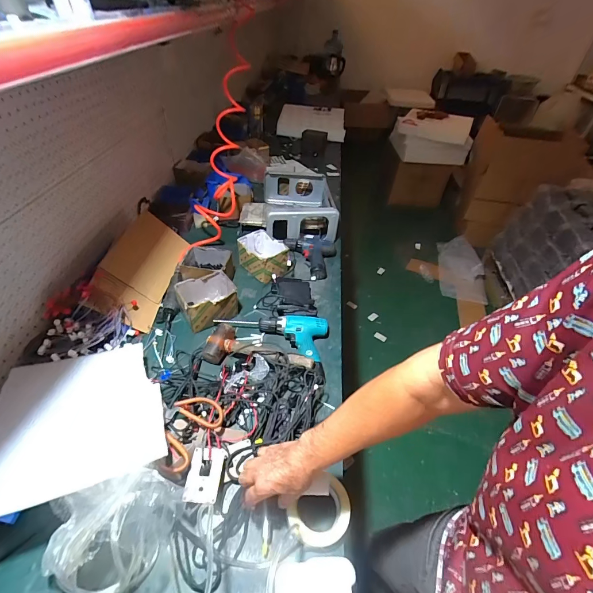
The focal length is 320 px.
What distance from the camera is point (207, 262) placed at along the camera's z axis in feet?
3.39

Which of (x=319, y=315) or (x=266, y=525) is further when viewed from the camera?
(x=319, y=315)

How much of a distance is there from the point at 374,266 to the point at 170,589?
2.18 m

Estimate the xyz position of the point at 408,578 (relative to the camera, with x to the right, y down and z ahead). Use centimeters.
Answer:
(19.5, 49.2, 56.7)

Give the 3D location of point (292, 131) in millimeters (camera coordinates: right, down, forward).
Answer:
(-26, -1135, 2240)

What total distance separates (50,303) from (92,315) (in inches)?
3.78

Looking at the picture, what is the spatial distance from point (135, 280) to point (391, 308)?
1.49 meters

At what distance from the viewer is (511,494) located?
0.25m

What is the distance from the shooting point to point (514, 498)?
0.793ft

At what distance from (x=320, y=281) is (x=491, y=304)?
66.25 inches

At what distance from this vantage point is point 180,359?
0.81 metres

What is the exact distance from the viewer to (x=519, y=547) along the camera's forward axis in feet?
0.77

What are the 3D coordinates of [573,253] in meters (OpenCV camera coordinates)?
(1.503, -0.232, 1.762)

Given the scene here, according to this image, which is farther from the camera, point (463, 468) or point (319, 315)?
point (463, 468)

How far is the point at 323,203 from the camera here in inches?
50.48

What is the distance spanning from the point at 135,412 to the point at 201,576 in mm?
292

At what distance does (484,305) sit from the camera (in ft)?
7.13

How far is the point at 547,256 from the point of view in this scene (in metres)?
1.87

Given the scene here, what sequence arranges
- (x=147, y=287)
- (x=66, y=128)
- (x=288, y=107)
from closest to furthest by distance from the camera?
(x=66, y=128), (x=147, y=287), (x=288, y=107)

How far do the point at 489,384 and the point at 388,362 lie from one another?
147.2 cm

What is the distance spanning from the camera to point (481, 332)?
0.32 m

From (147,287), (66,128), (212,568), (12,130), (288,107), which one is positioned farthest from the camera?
(288,107)
